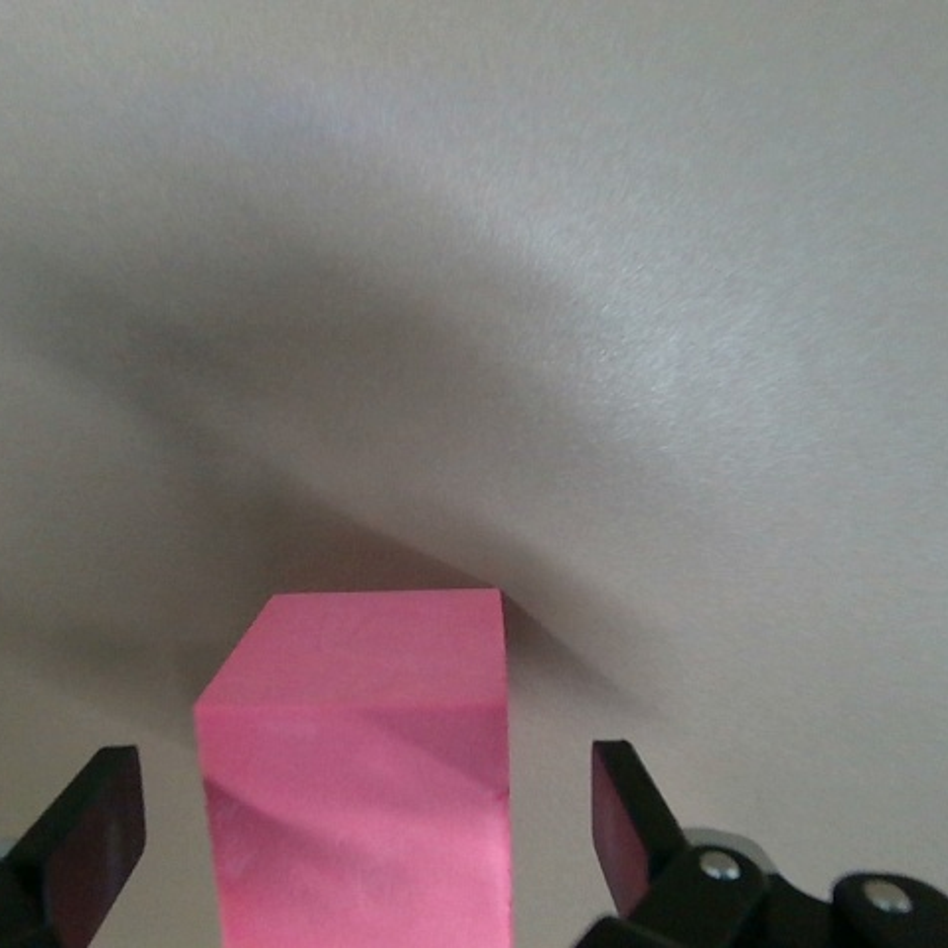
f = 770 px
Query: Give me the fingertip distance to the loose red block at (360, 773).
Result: 2.5 centimeters.
